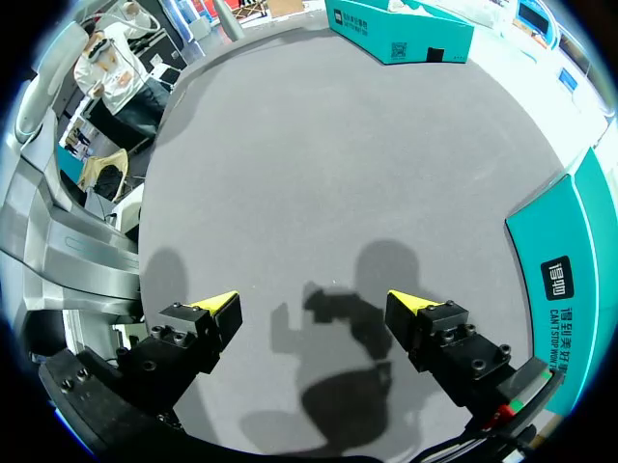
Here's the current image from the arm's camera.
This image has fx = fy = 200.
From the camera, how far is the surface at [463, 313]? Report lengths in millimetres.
Around 62mm.
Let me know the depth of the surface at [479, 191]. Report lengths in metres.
Around 0.222m.
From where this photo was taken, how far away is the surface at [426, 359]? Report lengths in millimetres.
Around 60mm.
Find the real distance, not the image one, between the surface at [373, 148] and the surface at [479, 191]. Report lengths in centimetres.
Around 17.4cm.
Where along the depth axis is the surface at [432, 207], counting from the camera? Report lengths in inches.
Around 9.1in.
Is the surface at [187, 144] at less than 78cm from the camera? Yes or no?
Yes.
